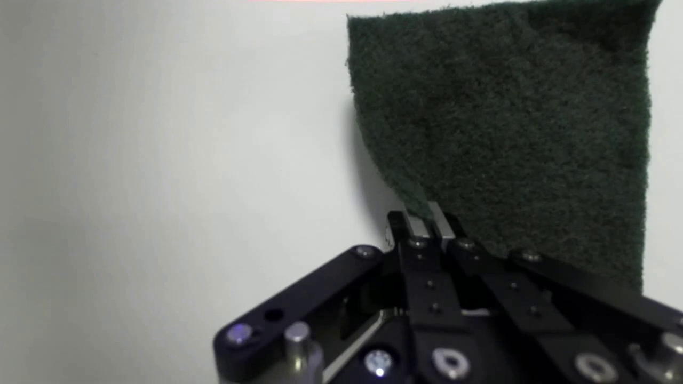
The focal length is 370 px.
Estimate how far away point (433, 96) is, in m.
0.164
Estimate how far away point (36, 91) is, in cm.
19.9
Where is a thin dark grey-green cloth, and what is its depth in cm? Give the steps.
Location: (511, 117)
Endpoints: (359, 126), (648, 145)
Apparent size = √((648 − 359)² + (145 − 126)²) = 290 px
Physical size ≈ 12.1 cm
Distance from the camera = focal length × physical size ÷ apparent size = 370 × 12.1 ÷ 290 = 15.4 cm
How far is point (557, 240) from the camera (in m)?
0.164
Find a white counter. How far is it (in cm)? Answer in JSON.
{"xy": [187, 159], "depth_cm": 18.9}
